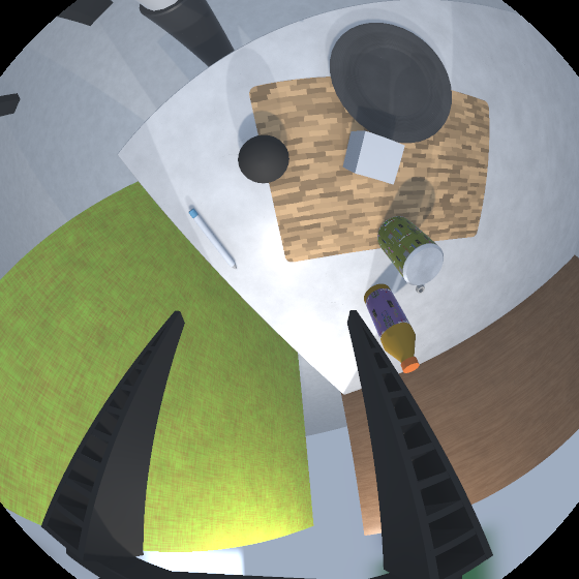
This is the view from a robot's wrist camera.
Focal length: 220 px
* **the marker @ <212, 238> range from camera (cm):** 34.6
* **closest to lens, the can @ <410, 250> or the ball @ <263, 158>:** ball
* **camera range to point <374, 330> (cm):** 53.5
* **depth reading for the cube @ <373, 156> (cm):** 23.4
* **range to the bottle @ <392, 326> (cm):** 35.6
